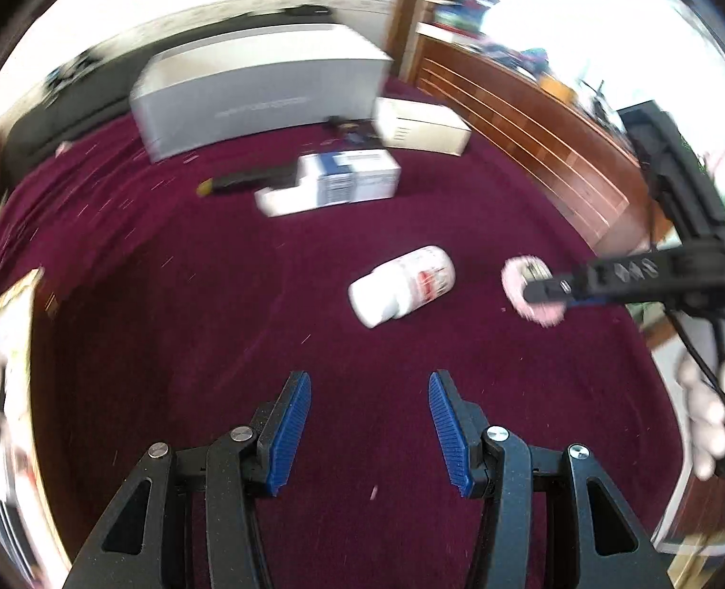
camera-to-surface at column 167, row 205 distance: 8.6 inches
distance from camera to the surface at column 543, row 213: 11.5 inches
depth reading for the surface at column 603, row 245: 25.3 inches
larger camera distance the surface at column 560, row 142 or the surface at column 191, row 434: the surface at column 560, row 142
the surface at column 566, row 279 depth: 5.8 inches
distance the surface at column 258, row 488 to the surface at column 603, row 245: 38.2 inches
